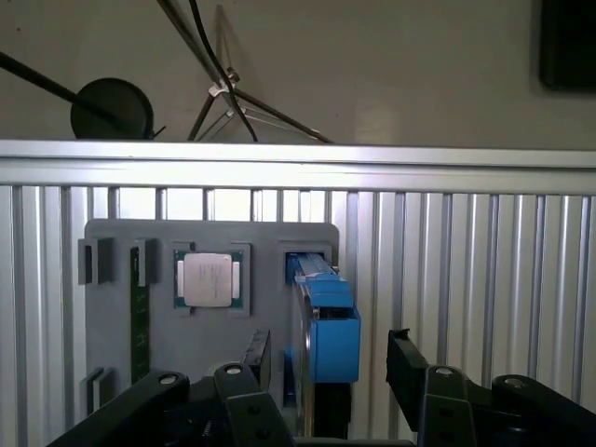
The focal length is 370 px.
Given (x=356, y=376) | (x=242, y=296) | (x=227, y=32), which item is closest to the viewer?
(x=356, y=376)

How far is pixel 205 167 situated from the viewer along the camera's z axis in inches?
12.27

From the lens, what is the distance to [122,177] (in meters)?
0.307

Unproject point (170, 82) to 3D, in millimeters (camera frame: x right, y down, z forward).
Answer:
(-388, -448, 1122)

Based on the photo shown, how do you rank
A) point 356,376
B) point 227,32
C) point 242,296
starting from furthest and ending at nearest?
1. point 227,32
2. point 242,296
3. point 356,376

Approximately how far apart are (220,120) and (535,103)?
3.233 feet

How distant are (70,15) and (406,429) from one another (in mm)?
1403

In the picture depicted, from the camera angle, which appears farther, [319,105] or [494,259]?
[319,105]

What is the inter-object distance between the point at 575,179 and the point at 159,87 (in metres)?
1.112

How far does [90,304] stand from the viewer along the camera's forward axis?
0.961 ft

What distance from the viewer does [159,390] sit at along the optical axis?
9.9 centimetres

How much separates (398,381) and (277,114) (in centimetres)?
100.7

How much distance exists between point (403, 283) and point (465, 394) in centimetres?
22.1

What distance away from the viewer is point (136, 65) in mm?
1121

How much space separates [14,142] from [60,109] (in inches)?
38.75

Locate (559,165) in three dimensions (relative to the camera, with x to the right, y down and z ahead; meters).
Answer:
(0.224, -0.054, 0.312)

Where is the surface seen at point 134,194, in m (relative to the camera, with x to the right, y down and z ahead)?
(-0.137, -0.029, 0.308)

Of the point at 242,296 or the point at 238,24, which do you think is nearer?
the point at 242,296

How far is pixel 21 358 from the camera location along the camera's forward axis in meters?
0.296

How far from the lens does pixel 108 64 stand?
111.9cm

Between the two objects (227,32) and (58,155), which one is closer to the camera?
(58,155)

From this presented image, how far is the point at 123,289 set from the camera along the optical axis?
0.290m

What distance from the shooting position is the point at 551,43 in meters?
1.133
